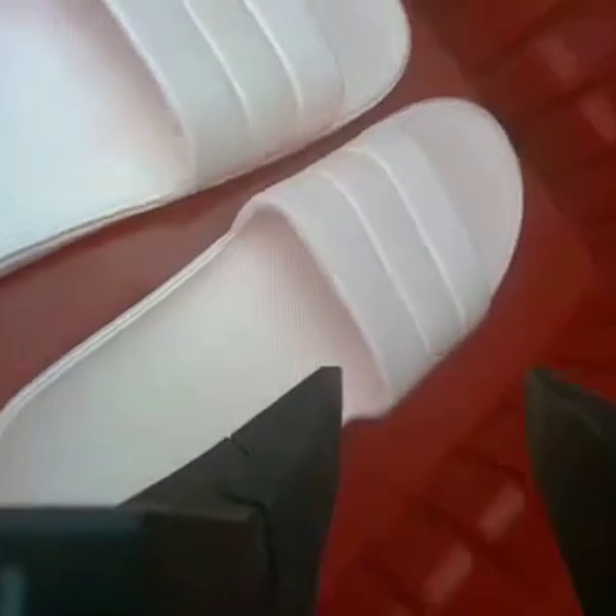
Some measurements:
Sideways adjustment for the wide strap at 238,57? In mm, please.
65 millimetres to the left.
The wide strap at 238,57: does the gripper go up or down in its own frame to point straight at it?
Up.
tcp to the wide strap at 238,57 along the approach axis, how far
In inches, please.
4.8 inches.
